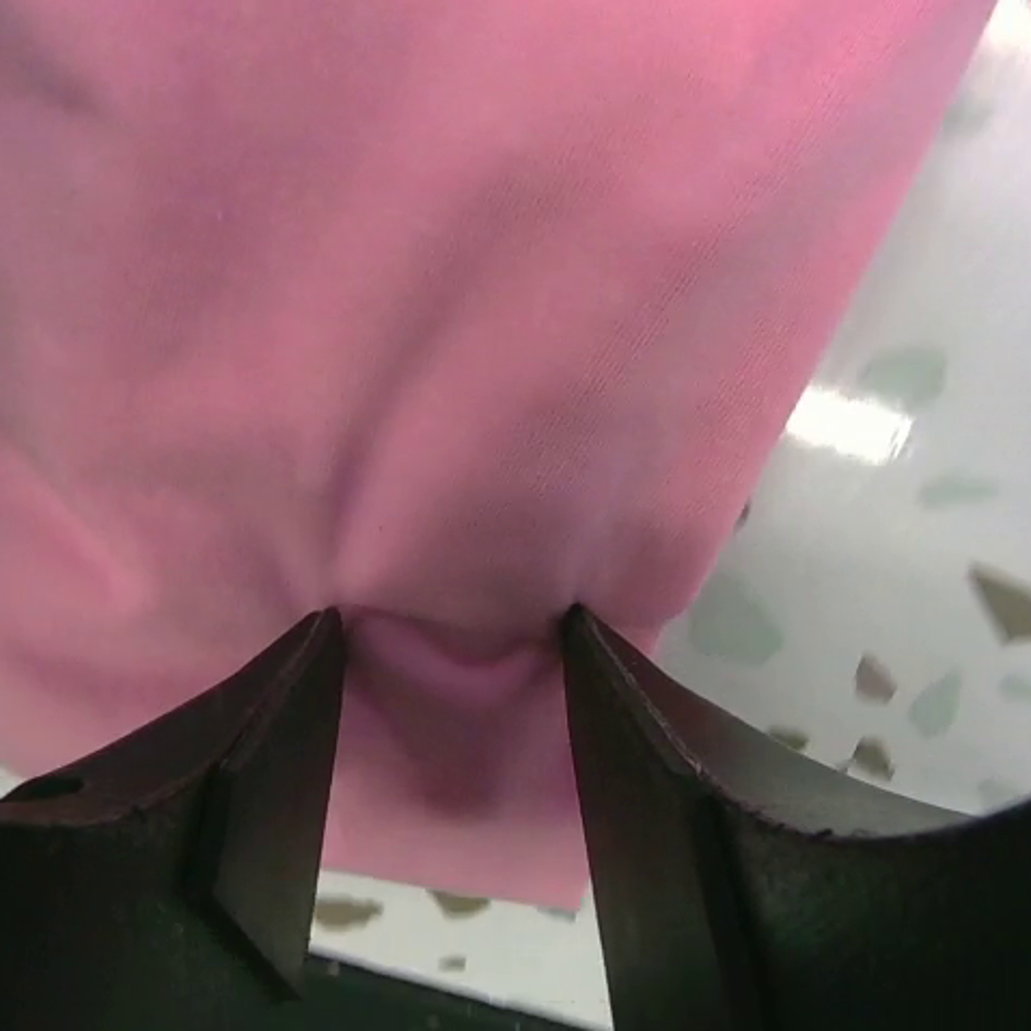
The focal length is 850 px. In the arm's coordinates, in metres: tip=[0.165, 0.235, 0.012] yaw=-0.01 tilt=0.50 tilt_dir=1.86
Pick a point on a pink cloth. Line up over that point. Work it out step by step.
Pink cloth: pixel (415, 313)
Where the gripper would land: (451, 633)
Error right in the picture ≈ -0.005 m
Error up in the picture ≈ 0.056 m
Picture right, in the arm's axes = (cos(yaw), sin(yaw)) = (cos(-0.01), sin(-0.01)) = (1.000, -0.010)
Picture up, in the arm's axes = (-sin(yaw), cos(yaw)) = (0.010, 1.000)
Move = error right × picture right + error up × picture up = -0.005 × (1.000, -0.010) + 0.056 × (0.010, 1.000) = (-0.004, 0.056) m
Target = tip + move = (0.165, 0.235) + (-0.004, 0.056) = (0.161, 0.291) m
Length of the move = √((-0.004)² + 0.056²) = 0.056 m
Already lined up (within 0.02 m)? 0.056 ≥ 0.02, so no
